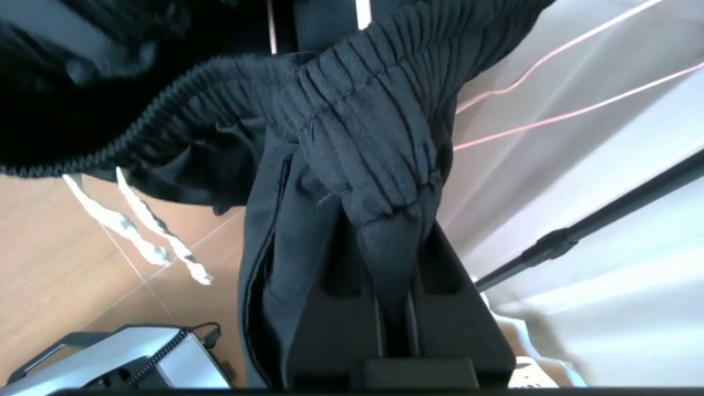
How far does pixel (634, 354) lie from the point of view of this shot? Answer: 92.2 centimetres
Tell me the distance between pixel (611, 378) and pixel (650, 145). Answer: 84.2 centimetres
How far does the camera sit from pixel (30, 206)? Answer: 119.3 centimetres
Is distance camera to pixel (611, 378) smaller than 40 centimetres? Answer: no
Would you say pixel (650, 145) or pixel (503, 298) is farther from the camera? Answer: pixel (503, 298)
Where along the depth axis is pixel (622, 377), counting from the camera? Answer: 102.2 centimetres
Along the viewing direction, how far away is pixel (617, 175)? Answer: 67.8 centimetres
